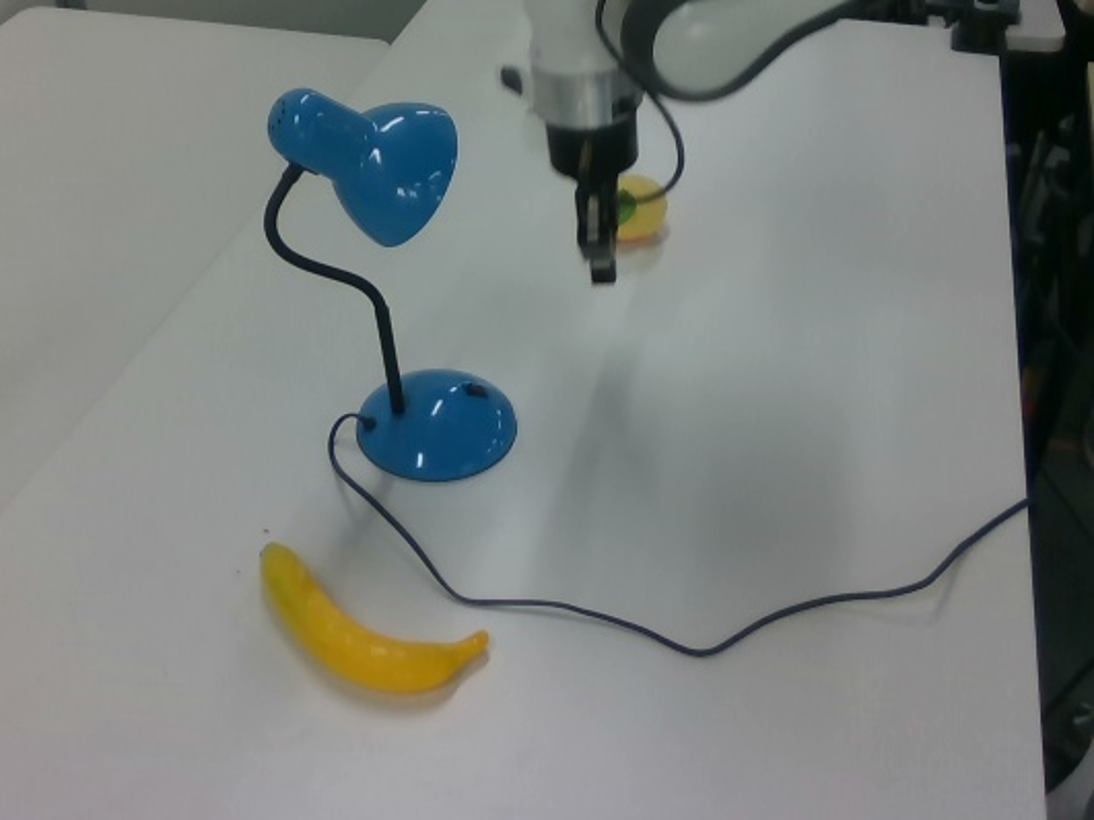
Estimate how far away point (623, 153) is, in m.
1.010
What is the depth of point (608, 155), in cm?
100.5
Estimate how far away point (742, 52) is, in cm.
83.6
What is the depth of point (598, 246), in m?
1.034
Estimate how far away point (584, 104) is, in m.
0.968
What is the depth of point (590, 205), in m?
1.033
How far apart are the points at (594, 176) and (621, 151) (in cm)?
2.9
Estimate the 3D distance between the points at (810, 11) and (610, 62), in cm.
17.0
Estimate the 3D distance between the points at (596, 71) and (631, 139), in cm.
8.1
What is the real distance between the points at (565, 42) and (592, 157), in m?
0.104
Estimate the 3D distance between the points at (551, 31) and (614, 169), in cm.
13.2
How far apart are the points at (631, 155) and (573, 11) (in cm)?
14.6
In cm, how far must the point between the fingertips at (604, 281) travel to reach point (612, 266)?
2.3
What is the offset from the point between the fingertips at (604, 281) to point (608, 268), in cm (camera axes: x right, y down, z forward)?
0.0, -1.0, -2.6
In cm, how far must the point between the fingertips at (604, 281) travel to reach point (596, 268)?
2.8
